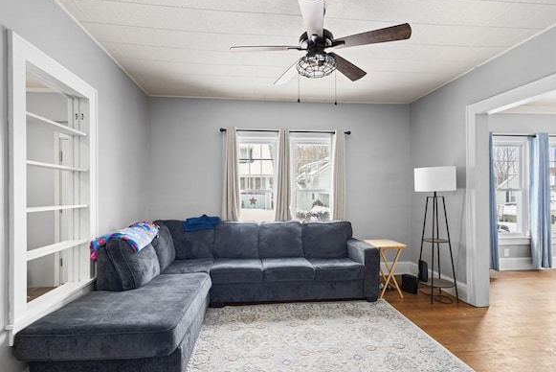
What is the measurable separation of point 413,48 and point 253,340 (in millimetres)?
3197

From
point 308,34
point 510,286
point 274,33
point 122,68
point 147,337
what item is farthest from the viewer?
point 510,286

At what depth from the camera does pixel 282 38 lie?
9.47 feet

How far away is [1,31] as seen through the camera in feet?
5.80

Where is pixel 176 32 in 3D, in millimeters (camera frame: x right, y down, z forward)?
(-898, -1355, 2752)

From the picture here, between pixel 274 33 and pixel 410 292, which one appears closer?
pixel 274 33

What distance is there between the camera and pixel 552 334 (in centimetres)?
291

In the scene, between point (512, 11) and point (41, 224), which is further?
point (41, 224)

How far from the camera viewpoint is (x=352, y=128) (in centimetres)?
499

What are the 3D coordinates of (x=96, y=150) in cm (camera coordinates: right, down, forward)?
(-169, -33, 285)

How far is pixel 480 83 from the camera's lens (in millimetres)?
3571

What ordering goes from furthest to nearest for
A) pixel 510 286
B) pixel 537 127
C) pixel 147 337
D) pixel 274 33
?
pixel 537 127 → pixel 510 286 → pixel 274 33 → pixel 147 337

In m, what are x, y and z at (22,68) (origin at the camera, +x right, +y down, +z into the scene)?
(-1.58, -0.72, 1.91)

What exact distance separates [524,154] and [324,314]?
4.87 m

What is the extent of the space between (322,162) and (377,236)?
1.50 meters

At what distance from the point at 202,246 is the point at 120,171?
140cm

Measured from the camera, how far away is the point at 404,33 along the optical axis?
2.08m

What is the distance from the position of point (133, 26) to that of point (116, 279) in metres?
2.18

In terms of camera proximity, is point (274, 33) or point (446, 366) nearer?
point (446, 366)

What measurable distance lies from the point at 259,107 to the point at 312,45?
2532 millimetres

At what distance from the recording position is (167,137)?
4617mm

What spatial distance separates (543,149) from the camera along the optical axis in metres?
5.38

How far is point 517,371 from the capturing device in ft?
7.50
